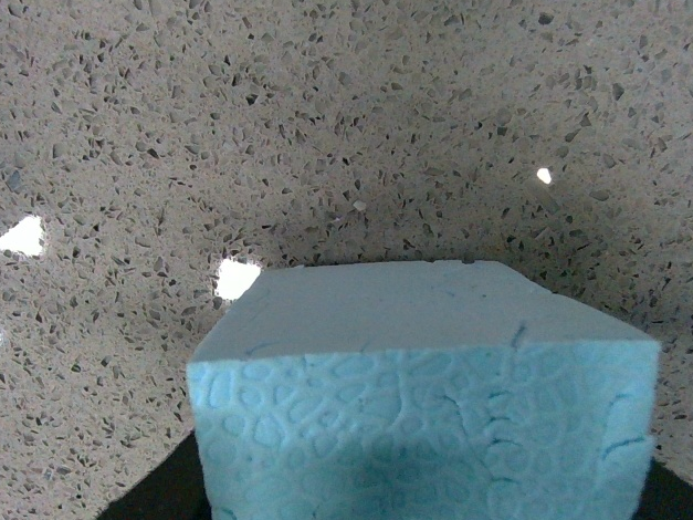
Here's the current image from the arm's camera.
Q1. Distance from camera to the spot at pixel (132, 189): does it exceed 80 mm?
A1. Yep

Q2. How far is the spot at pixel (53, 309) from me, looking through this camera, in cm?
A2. I'd say 11.9 cm.

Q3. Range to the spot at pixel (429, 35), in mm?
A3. 101 mm or so.

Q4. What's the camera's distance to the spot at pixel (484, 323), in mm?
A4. Somewhere near 63 mm.

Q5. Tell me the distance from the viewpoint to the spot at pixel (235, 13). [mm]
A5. Its depth is about 102 mm.

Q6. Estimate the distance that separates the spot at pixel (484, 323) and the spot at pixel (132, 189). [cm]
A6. Best guess: 9.3 cm.

